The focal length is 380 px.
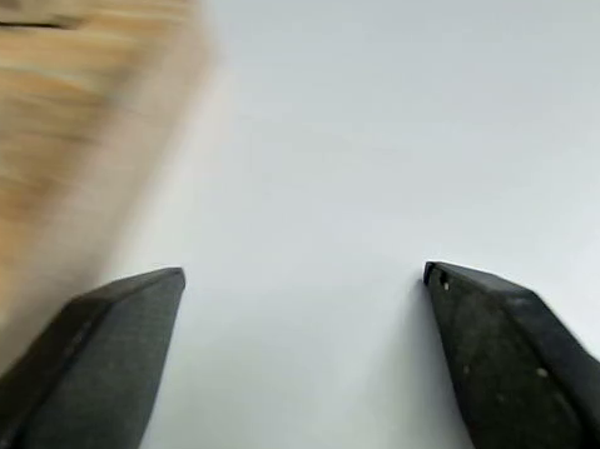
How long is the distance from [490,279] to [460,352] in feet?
0.057

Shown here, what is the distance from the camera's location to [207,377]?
0.291ft

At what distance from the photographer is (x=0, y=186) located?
9.8 centimetres

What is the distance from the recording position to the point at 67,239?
0.310ft

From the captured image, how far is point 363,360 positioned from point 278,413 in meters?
0.023

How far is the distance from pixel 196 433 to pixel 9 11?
164 mm

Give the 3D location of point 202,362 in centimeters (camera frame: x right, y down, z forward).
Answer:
(-2.3, 3.3, 9.1)

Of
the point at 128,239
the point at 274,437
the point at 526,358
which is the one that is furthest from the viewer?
the point at 128,239

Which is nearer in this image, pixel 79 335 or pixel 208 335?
pixel 79 335

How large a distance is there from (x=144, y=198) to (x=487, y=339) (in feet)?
0.339

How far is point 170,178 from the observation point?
12.7cm

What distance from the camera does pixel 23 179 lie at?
9.9cm

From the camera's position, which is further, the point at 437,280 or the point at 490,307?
the point at 437,280

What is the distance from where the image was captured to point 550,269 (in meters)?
0.099

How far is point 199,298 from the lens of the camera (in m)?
0.101

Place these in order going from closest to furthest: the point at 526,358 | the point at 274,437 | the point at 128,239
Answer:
the point at 526,358 → the point at 274,437 → the point at 128,239

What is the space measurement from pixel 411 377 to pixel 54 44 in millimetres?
159

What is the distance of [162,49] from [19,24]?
6.5cm

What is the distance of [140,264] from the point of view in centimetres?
10.6

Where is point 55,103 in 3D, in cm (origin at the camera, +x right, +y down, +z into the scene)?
(-7.3, -3.6, 11.8)

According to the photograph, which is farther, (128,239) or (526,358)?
(128,239)

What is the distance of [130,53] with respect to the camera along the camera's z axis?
0.133 meters

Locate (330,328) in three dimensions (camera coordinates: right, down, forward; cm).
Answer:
(0.8, 2.6, 9.4)
